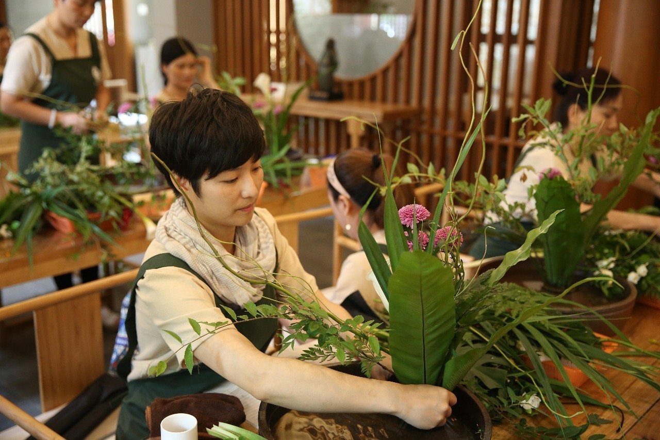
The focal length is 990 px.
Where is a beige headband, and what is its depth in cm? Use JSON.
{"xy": [336, 180], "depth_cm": 228.4}
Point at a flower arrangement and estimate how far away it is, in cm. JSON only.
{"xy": [277, 132], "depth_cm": 320.2}
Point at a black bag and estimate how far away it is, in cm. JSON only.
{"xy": [88, 408], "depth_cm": 217.2}
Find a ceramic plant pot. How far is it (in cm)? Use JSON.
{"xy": [375, 423], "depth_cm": 163.9}
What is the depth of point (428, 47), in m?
4.724
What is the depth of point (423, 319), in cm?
155.8
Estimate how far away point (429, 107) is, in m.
4.740
